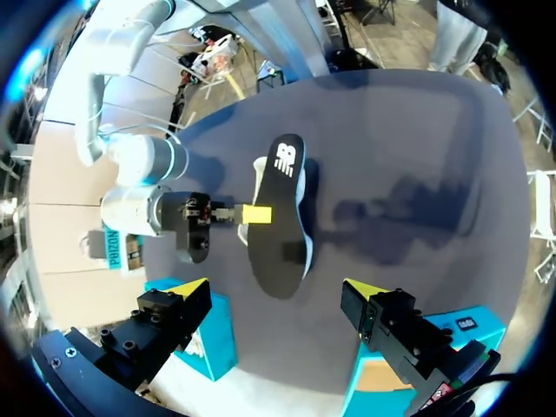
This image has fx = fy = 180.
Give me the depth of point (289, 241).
I'd estimate 253 millimeters.
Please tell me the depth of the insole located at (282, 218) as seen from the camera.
The insole located at (282, 218) sits about 256 millimeters away.
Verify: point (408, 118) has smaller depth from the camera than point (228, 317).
Yep
